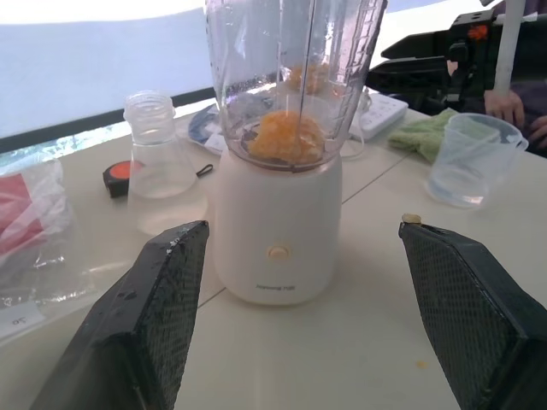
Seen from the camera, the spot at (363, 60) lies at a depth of 22.3 centimetres.
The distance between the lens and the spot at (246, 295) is 34.3 centimetres.
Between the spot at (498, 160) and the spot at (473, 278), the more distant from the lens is the spot at (498, 160).
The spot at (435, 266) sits 8.1 centimetres from the camera.
